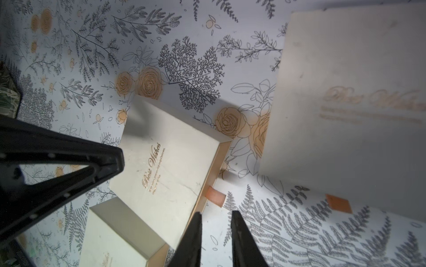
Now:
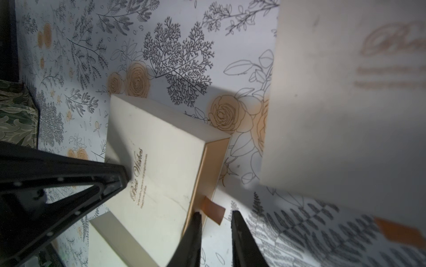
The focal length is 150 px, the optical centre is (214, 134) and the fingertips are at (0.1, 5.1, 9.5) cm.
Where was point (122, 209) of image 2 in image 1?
[132, 195]
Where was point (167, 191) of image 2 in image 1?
[182, 179]
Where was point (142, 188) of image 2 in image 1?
[156, 177]
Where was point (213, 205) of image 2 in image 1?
[215, 193]
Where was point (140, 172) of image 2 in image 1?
[155, 163]
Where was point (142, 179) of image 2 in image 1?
[157, 169]
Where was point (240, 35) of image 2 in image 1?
[246, 64]
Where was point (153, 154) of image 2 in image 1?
[170, 149]
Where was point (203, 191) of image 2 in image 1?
[209, 181]
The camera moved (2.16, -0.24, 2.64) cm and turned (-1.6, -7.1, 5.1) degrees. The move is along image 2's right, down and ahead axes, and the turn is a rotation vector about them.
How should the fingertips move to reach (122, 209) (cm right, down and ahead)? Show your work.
In image 1: (132, 195)
Lens distortion: small
Without the rotation = (132, 195) rotated by (1.6, 7.1, -5.1) degrees = (160, 193)
Shift in x = 160 - 122 = 38 px
Pixels from centre = 160 - 214 = -54 px
Depth = (focal length * move right - pixels from centre * move ahead) / shift = (150 * 2.16 - (-54) * 2.64) / 38 = (324 - (-142.56)) / 38 = 466.56 / 38 = 12.3 cm
Right of the camera ≈ -7.6 cm
Down from the camera ≈ 5.8 cm
From the fingertips = (right, down, depth) - fingertips = (-7.6, 5.8, 12.3) - (0.1, 5.1, 9.5) = (-7.7, 0.7, 2.8) cm
Between the fingers? no
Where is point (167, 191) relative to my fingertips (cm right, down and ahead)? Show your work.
In image 1: (182, 179)
Lens distortion: small
Without the rotation = (182, 179) rotated by (1.6, 7.1, -5.1) degrees = (205, 176)
Shift in x = 205 - 167 = 38 px
Pixels from centre = 205 - 214 = -9 px
Depth = (focal length * move right - pixels from centre * move ahead) / shift = (150 * 2.16 - (-9) * 2.64) / 38 = (324 - (-23.76)) / 38 = 347.76 / 38 = 9.2 cm
Right of the camera ≈ -2.9 cm
Down from the camera ≈ 3.2 cm
From the fingertips = (right, down, depth) - fingertips = (-2.9, 3.2, 9.2) - (0.1, 5.1, 9.5) = (-3.0, -1.9, -0.3) cm
Between the fingers? maybe
